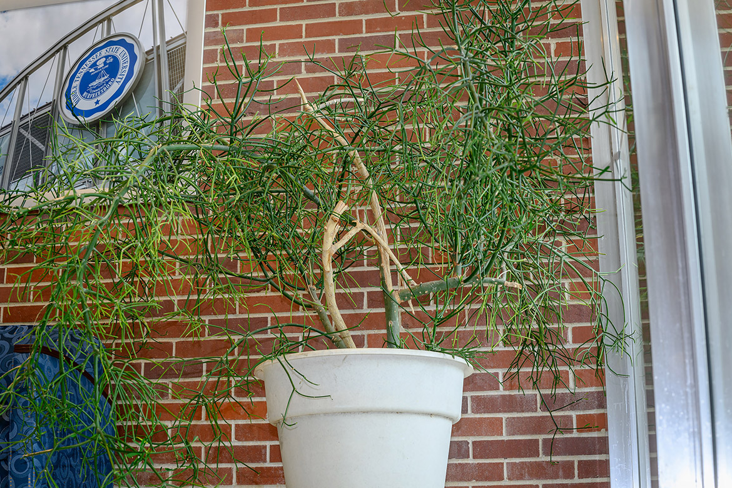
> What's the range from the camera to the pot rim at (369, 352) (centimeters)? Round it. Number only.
239
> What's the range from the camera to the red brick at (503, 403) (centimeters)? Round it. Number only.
323
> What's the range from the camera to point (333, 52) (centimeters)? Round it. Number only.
352
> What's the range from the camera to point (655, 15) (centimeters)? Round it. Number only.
256
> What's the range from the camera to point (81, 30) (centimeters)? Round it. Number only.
370
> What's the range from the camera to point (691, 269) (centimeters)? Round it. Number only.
241
